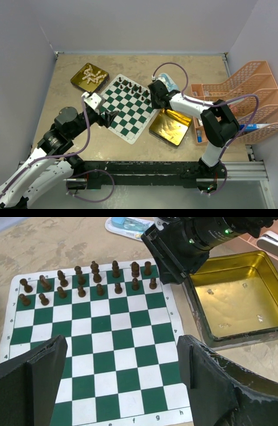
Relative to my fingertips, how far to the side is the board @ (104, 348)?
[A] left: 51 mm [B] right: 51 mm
A
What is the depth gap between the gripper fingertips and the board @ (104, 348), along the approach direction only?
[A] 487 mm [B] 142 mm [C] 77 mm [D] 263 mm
B
